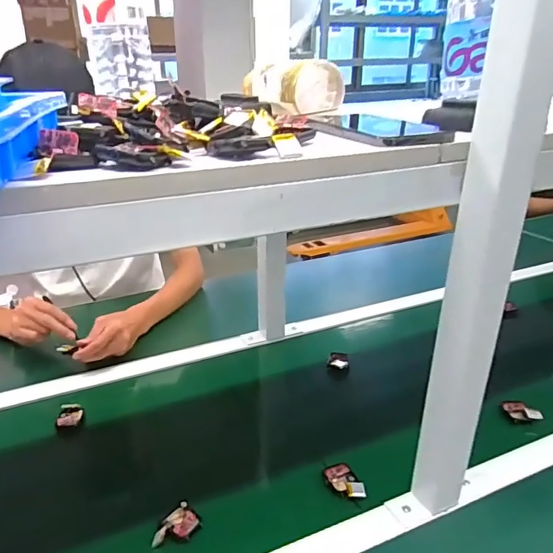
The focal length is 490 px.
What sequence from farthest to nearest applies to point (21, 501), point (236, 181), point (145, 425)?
1. point (145, 425)
2. point (21, 501)
3. point (236, 181)

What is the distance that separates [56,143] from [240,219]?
0.136 meters

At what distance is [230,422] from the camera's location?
1.204m

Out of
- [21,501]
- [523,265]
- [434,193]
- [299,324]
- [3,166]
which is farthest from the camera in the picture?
[523,265]

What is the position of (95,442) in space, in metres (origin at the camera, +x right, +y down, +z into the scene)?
(-0.407, 0.373, 1.055)

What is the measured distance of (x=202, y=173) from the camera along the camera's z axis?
0.347m

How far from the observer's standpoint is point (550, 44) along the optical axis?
0.370 meters

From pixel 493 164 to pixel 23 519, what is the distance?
788mm

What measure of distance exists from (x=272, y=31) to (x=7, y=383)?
737 mm

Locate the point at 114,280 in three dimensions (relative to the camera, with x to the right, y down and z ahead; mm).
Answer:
(-366, 9, 1079)

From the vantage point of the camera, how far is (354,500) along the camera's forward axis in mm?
581

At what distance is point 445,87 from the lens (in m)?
0.555

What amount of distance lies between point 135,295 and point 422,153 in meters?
0.858

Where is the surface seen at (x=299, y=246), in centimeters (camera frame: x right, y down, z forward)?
(13.5, -17.6, 293.4)

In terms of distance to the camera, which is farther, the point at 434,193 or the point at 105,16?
the point at 105,16

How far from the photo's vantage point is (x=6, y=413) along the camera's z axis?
0.721 metres

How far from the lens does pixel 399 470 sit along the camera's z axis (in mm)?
687

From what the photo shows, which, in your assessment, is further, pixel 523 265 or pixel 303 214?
pixel 523 265

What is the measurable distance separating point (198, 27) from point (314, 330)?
6.978 feet

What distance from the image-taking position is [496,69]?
1.312 ft

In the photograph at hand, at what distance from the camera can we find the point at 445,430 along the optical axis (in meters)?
0.529

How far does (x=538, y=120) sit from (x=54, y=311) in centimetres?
73.8

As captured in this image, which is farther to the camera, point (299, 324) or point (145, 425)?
point (145, 425)
